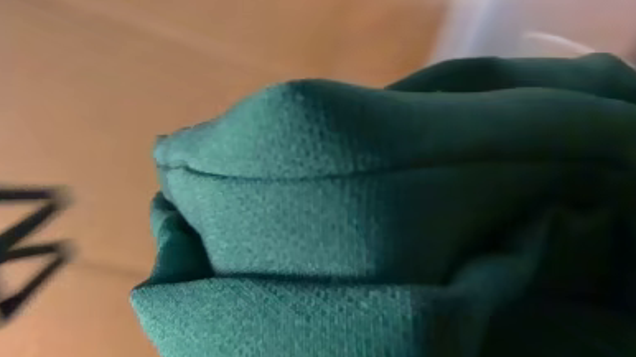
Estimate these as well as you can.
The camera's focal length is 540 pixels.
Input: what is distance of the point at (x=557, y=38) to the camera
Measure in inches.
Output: Approximately 15.1 inches.
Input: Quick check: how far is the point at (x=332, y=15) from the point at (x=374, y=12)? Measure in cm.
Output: Straight line: 17.2 centimetres.
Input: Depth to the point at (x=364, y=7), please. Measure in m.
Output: About 0.802 metres from the camera.
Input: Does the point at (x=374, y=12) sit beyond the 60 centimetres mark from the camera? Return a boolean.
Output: true
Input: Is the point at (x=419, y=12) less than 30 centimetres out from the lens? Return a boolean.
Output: false
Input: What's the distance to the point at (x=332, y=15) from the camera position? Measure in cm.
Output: I'd say 91.5 centimetres.
